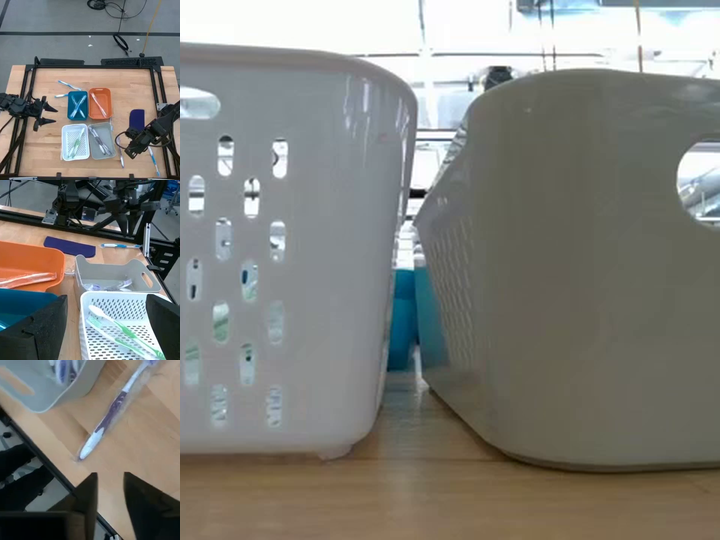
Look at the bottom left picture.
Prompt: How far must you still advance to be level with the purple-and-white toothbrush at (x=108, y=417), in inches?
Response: 4.7 inches

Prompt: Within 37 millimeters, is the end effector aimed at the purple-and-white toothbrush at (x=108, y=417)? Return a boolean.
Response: true

